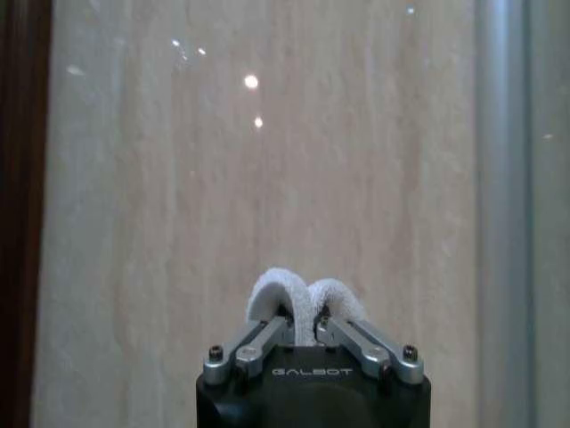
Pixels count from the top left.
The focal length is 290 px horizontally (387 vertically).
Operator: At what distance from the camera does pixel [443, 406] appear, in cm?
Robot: I'd say 29.8 cm.
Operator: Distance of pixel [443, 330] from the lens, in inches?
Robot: The camera is 11.9 in from pixel [443, 330].
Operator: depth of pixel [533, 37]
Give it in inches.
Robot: Estimated at 10.8 in.
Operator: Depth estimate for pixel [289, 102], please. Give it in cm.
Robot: 30.7 cm.
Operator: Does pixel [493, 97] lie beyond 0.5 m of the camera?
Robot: no
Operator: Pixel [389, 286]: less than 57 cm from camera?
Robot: yes
